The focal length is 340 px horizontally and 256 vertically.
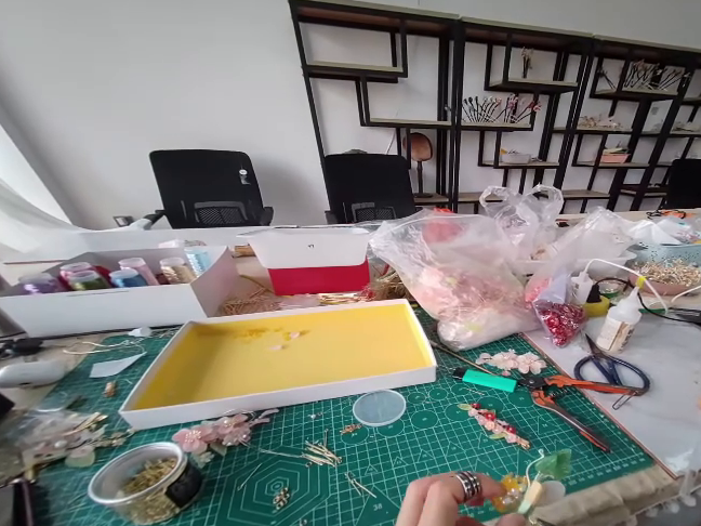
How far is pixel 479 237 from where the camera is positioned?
1.646 feet

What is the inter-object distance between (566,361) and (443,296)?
208 millimetres

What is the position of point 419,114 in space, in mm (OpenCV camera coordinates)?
(435, -1169, 2192)

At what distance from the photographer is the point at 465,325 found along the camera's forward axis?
0.441 meters

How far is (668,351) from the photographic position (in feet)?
1.224

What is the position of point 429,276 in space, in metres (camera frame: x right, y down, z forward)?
(0.108, 0.025, 0.464)

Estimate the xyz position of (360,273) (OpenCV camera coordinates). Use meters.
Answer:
(0.023, 0.028, 0.699)

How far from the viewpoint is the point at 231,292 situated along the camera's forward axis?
76.2cm

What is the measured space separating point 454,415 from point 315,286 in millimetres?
434

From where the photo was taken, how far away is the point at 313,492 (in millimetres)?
288

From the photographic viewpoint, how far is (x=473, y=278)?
460 millimetres

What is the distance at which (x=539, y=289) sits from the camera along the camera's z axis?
1.438 ft

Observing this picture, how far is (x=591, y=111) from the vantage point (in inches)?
85.97

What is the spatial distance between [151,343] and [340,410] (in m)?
0.354

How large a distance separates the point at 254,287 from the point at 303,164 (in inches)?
56.33

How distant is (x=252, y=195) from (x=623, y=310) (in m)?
2.040

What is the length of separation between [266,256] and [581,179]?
2940mm

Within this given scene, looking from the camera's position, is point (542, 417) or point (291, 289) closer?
point (542, 417)

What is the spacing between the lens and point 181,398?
0.452m
